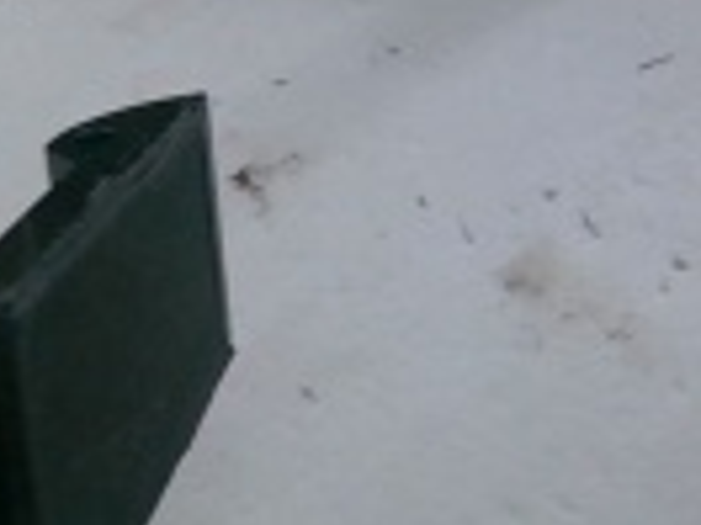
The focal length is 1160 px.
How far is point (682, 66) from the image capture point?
214mm

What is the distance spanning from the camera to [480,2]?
22.8cm

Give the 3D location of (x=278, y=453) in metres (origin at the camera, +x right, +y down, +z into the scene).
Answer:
(-0.009, 0.027, 0.169)

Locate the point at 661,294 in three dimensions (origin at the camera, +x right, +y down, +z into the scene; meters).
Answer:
(0.050, 0.005, 0.182)

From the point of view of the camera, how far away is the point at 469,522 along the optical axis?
16.1 centimetres

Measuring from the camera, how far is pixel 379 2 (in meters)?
0.23

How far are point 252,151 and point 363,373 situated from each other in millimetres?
50

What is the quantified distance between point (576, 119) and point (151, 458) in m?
0.13

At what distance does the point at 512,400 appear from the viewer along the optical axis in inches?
6.79

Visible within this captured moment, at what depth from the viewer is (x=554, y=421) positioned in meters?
0.17

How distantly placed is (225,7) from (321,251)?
0.07 m

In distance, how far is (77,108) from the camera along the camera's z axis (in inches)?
8.41

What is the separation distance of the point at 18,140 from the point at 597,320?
4.12 inches

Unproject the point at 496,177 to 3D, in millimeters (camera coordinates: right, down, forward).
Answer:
(26, -15, 199)

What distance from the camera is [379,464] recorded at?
168 millimetres

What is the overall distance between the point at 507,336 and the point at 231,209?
0.05 meters

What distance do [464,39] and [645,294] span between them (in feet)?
0.22

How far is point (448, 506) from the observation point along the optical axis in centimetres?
16.3
